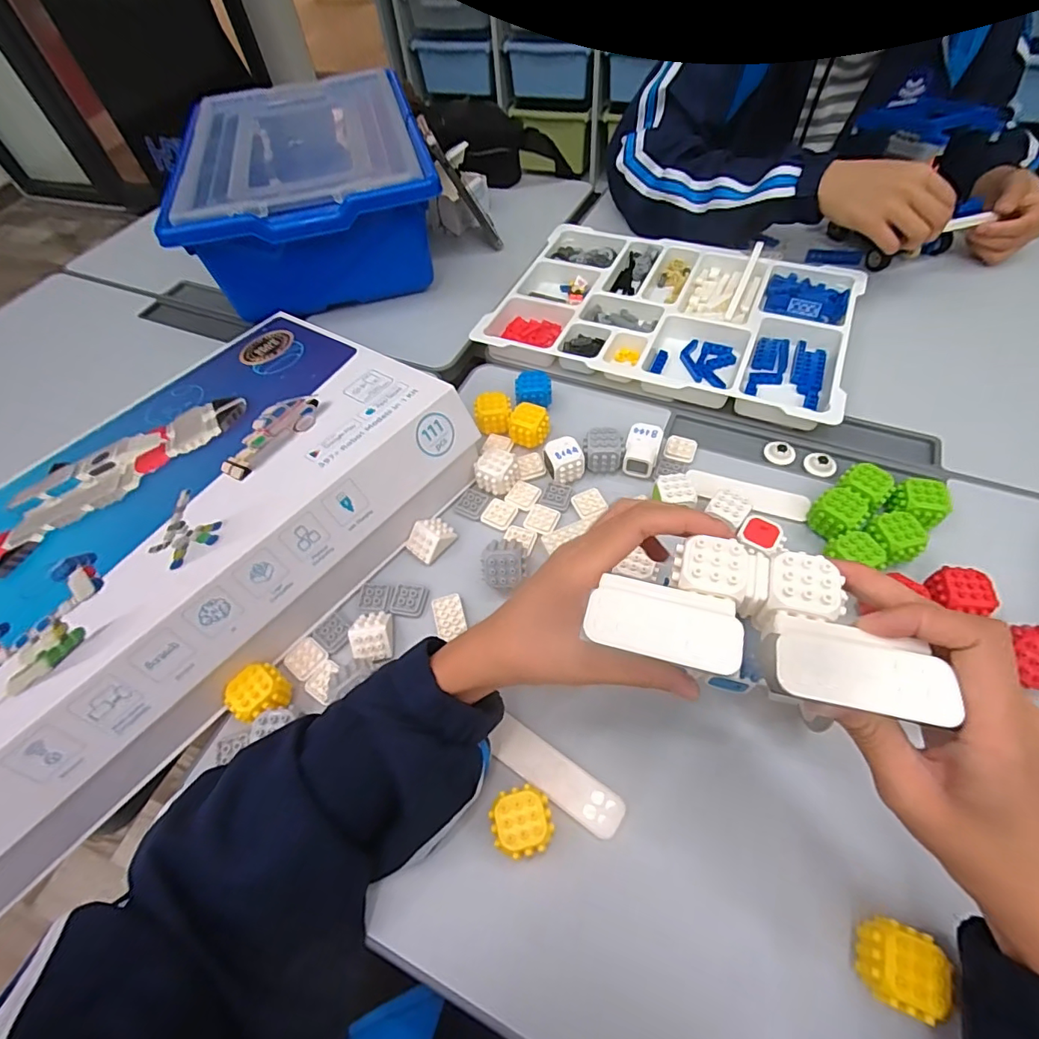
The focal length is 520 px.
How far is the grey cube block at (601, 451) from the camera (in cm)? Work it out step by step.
Edges: (603, 427), (603, 474)
True size ≈ 4.4 cm
Apparent size = 474 - 427 = 47 px
Distance = focal length · true size / apparent size = 520 · 4.4 / 47 = 48.7 cm
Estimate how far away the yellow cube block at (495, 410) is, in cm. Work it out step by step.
Edges: (492, 391), (492, 434)
True size ≈ 4.2 cm
Apparent size = 434 - 391 = 43 px
Distance = focal length · true size / apparent size = 520 · 4.2 / 43 = 50.8 cm
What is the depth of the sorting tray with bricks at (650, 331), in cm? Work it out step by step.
Edges: (480, 319), (846, 403)
True size ≈ 42.9 cm
Apparent size = √((846 - 480)² + (403 - 319)²) = 376 px
Distance = focal length · true size / apparent size = 520 · 42.9 / 376 = 59.3 cm
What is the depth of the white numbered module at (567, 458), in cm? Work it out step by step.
Edges: (564, 436), (564, 485)
True size ≈ 4.5 cm
Apparent size = 485 - 436 = 49 px
Distance = focal length · true size / apparent size = 520 · 4.5 / 49 = 47.8 cm
